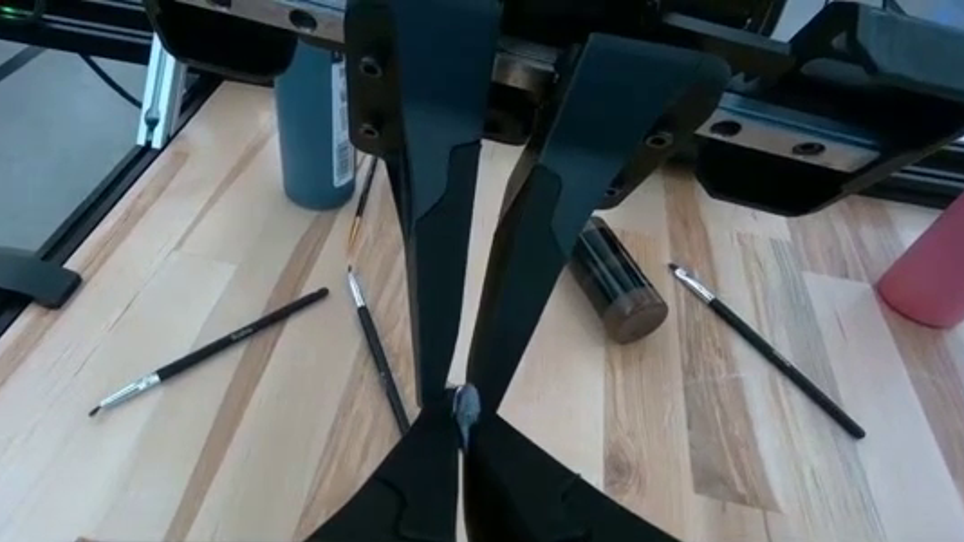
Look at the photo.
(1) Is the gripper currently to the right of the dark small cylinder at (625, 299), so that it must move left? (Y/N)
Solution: N
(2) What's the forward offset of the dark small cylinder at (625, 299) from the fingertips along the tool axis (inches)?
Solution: 8.2 in
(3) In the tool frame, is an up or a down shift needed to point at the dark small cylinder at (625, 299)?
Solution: down
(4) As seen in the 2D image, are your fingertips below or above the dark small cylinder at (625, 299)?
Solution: below
